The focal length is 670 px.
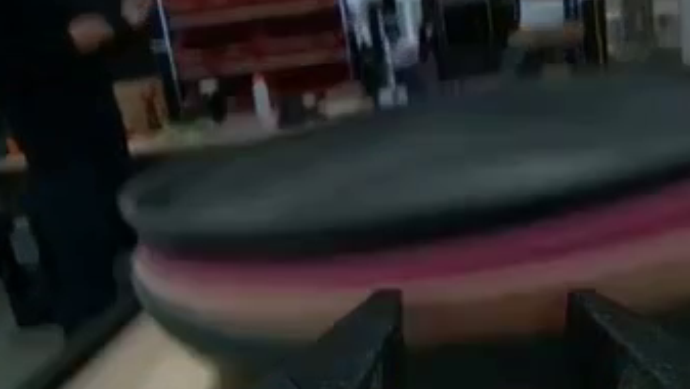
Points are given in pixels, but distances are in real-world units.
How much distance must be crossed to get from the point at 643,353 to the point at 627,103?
18.8 cm

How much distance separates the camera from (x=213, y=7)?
4885 mm

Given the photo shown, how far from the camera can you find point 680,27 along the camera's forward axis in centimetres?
511.8

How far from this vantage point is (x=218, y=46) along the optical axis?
4.870 m

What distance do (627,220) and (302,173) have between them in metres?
0.150

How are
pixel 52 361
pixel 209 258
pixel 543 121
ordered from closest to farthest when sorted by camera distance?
pixel 209 258 → pixel 543 121 → pixel 52 361

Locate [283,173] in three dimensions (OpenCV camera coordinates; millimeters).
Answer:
(-21, -8, 246)

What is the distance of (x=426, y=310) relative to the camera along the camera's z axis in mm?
120

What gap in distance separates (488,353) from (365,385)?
0.057 metres

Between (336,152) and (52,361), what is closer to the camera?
(336,152)

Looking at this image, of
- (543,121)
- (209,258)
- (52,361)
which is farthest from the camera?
(52,361)

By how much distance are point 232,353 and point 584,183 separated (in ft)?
0.259

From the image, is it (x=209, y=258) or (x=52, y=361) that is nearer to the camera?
(x=209, y=258)

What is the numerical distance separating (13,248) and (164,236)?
356.8cm

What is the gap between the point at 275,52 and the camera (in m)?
4.840

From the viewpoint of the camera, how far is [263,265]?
131 millimetres

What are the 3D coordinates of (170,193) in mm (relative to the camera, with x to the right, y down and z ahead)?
(-52, 0, 211)

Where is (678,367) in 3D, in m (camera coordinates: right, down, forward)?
(0.038, 0.020, 0.071)

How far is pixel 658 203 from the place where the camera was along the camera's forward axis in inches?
4.43

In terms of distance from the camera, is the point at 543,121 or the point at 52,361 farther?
the point at 52,361

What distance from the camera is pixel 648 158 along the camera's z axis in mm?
112

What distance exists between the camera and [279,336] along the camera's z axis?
0.131 meters
